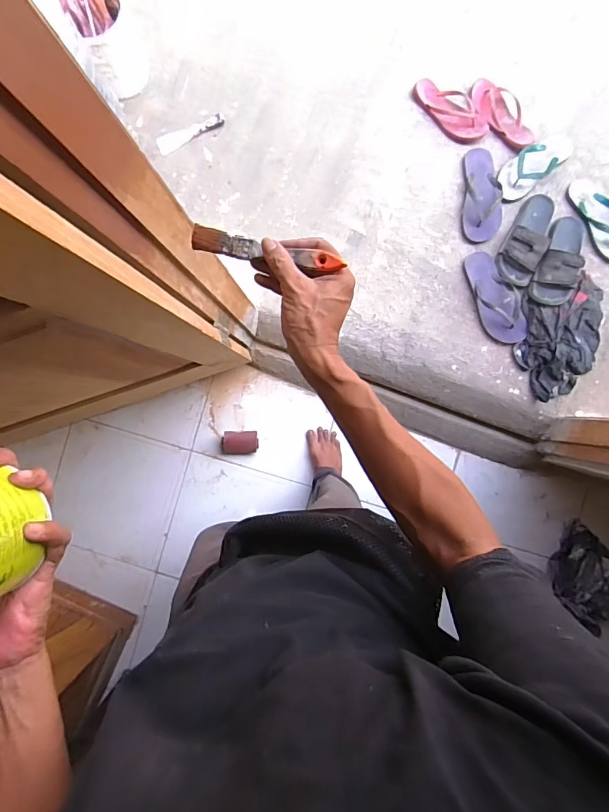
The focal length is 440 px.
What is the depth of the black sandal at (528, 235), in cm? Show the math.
Edge pixels: (549, 197), (505, 282)
Physical span across the line of sight ≈ 25.9 cm
Span in the image = √((549 - 505)² + (282 - 197)²) = 96 px
Distance = focal length · physical span / span in the image = 440 · 25.9 / 96 = 118.7 cm
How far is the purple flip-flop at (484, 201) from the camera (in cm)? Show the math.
Edge pixels: (480, 147), (479, 243)
Physical span across the line of sight ≈ 26.8 cm
Span in the image = √((480 - 479)² + (243 - 147)²) = 96 px
Distance = focal length · physical span / span in the image = 440 · 26.8 / 96 = 122.8 cm
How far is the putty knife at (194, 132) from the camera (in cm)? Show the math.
Edge pixels: (157, 148), (224, 117)
Physical span across the line of sight ≈ 21.6 cm
Span in the image = √((224 - 157)² + (148 - 117)²) = 74 px
Distance = focal length · physical span / span in the image = 440 · 21.6 / 74 = 128.4 cm
